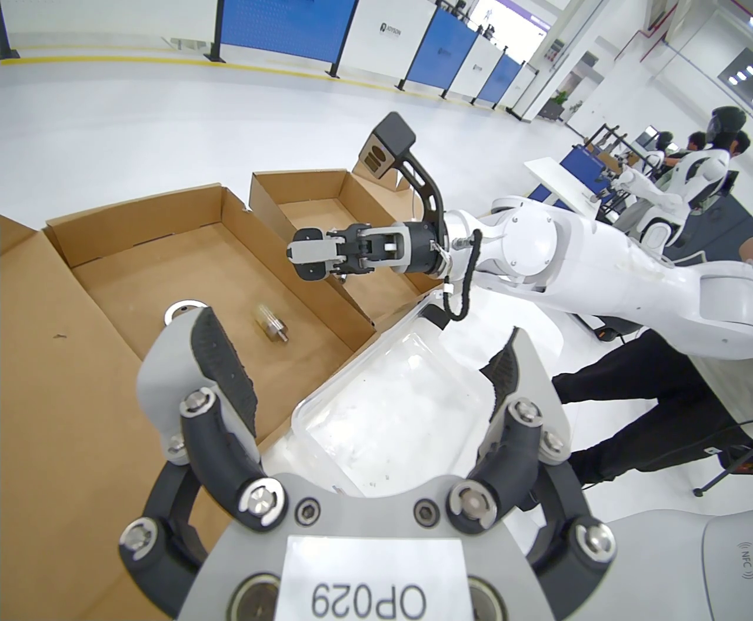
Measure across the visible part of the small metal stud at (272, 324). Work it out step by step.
Real size ≈ 6.4 cm
Edge pixels: (257, 305), (285, 342)
Apparent size = √((285 - 257)² + (342 - 305)²) = 46 px
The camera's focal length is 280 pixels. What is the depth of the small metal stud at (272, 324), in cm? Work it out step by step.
Depth = focal length × real size / apparent size = 280 × 6.4 / 46 = 39.0 cm
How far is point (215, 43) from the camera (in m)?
2.102
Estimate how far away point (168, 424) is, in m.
0.080
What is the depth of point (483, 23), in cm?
384.6
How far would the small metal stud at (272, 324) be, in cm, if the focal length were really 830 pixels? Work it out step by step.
Depth = focal length × real size / apparent size = 830 × 6.4 / 46 = 115.5 cm
